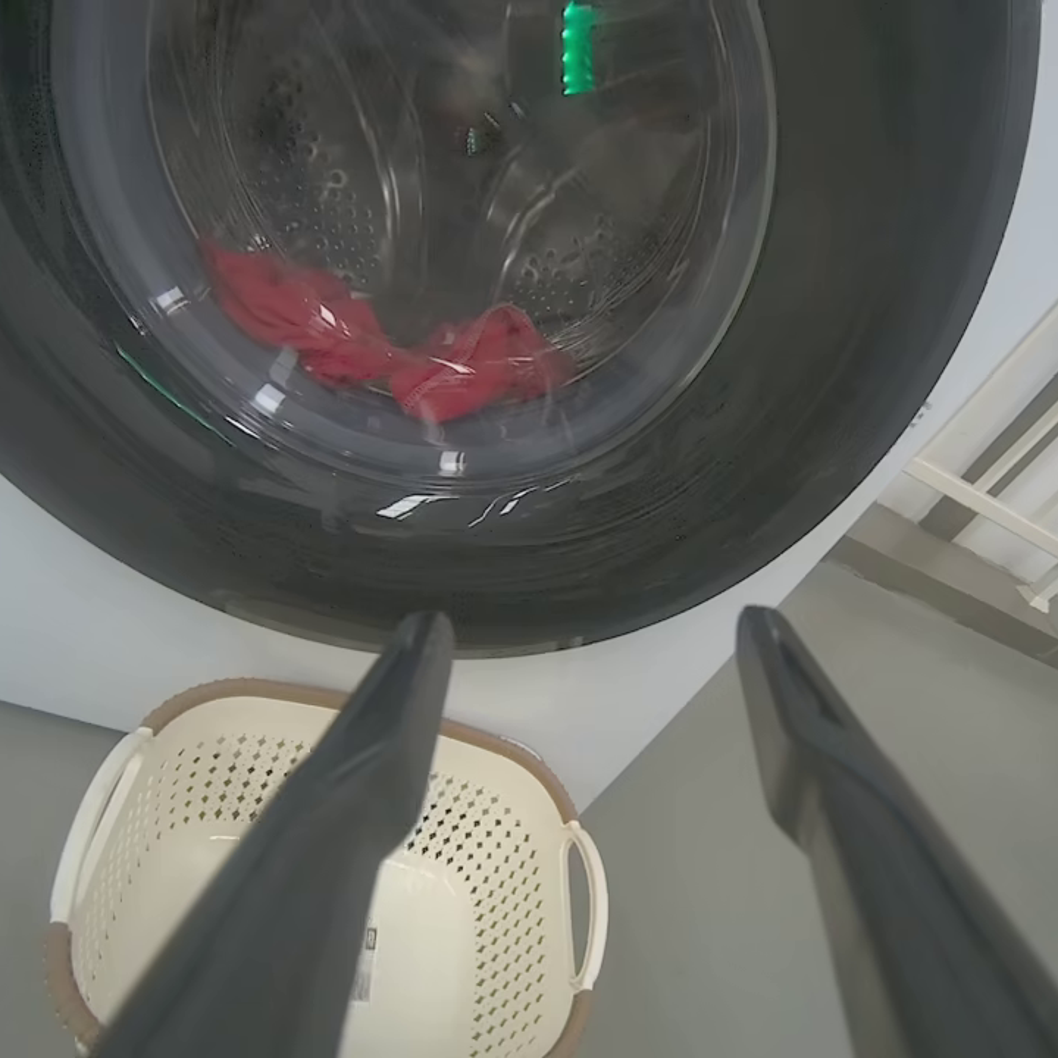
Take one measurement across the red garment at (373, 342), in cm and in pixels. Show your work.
Actual span ≈ 19.9 cm
Edges: (223, 310), (564, 383)
Span in the image = sqrt((564 - 223)^2 + (383 - 310)^2) = 349 px
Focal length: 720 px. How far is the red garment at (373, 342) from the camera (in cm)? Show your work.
Depth = focal length * actual span / span in the image = 720 * 19.9 / 349 = 41.1 cm
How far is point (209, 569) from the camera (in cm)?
38.5
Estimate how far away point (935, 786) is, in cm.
108.7
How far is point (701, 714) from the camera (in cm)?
93.2
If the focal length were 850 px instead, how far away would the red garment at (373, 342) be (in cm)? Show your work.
Depth = focal length * actual span / span in the image = 850 * 19.9 / 349 = 48.5 cm
